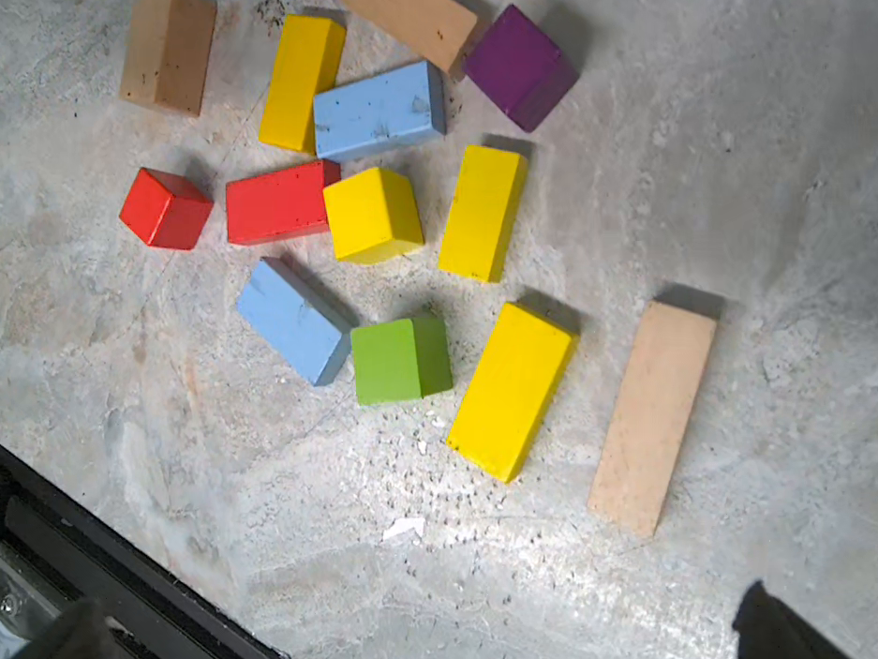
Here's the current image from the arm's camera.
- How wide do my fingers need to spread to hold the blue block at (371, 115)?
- around 3.1 cm
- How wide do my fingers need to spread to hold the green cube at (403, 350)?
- around 3.9 cm
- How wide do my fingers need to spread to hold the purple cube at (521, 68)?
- around 3.8 cm
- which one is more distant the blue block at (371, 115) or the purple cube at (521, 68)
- the blue block
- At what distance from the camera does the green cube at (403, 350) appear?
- around 25.6 cm
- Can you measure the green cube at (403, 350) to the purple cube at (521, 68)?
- around 11.1 cm
